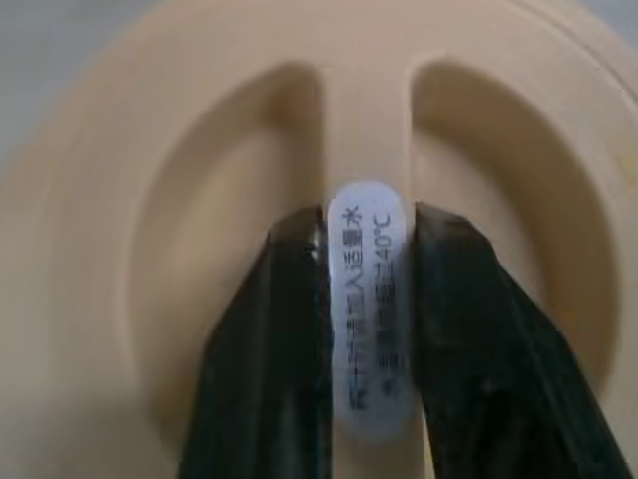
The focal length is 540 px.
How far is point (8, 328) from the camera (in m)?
0.090
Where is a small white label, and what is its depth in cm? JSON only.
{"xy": [365, 316], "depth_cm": 8.1}
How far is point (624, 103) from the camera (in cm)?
10.3
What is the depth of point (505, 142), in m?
0.107
